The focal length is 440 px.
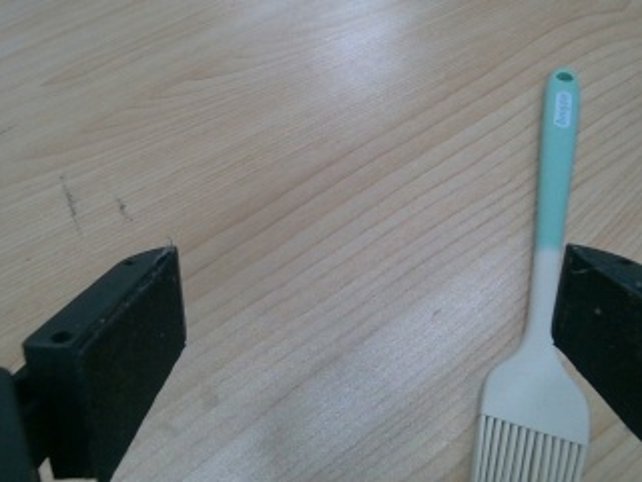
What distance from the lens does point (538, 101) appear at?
21.0 centimetres

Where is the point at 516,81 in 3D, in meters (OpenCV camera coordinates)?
(0.099, -0.081, 0.219)

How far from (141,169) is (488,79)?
0.590ft

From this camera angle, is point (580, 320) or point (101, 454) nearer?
point (101, 454)

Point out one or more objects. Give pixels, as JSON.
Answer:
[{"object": "mint-handled silicone basting brush", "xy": [546, 302]}]

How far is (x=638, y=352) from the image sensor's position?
73 mm

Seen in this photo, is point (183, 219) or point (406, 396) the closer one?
point (406, 396)

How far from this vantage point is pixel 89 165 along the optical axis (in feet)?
0.705

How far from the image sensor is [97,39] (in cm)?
27.3

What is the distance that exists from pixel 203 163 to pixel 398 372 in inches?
5.15

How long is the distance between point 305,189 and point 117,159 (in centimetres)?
9.9

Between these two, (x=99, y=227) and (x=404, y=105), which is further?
(x=404, y=105)

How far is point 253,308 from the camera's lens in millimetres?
167

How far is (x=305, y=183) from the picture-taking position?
19.7cm

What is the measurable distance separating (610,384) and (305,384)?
0.311 feet

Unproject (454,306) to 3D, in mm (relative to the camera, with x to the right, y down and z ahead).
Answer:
(49, 24, 160)

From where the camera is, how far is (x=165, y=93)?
0.783 feet

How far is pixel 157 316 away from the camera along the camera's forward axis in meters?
0.083
